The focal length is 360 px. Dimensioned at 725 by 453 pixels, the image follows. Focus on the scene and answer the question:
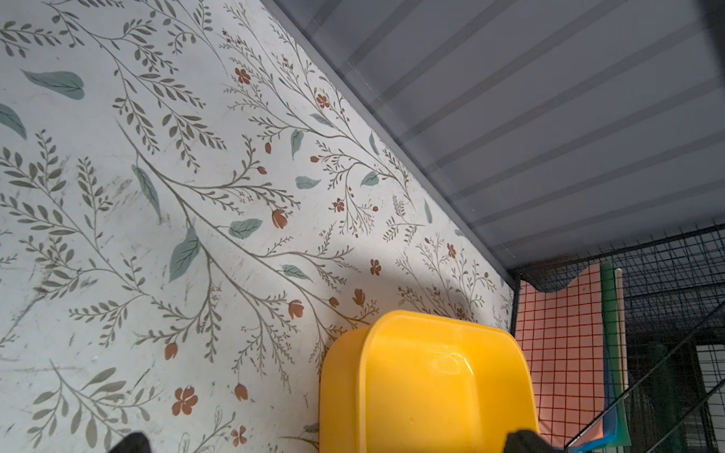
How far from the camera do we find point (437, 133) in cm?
47.8

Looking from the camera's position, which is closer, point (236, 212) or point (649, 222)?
point (236, 212)

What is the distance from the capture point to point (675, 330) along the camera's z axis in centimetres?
57.7

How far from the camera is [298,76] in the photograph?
0.378 meters

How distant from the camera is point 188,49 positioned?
297 millimetres

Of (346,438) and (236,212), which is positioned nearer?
(346,438)

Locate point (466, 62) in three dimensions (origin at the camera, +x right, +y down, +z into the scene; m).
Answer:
(0.109, -0.163, 0.409)

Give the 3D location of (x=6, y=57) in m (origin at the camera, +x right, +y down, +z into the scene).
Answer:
(-0.218, -0.097, 0.205)

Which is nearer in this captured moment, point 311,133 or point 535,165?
point 311,133

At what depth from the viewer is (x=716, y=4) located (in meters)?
0.328

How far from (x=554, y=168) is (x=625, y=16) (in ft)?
0.516

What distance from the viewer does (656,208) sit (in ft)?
1.522

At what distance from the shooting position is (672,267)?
0.500m

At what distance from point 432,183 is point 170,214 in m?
0.372

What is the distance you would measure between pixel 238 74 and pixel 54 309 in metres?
0.229

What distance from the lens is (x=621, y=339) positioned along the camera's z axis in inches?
17.00

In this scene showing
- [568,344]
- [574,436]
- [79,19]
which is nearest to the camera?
[79,19]

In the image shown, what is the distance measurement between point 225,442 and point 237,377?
0.128 ft

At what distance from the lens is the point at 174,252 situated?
24.2 cm

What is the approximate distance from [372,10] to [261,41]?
12.6cm

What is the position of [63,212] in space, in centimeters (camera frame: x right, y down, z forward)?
(-18.1, -0.8, 20.3)

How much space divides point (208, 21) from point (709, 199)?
1.790 feet

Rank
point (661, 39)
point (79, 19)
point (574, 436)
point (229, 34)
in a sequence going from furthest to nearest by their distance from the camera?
point (574, 436), point (661, 39), point (229, 34), point (79, 19)
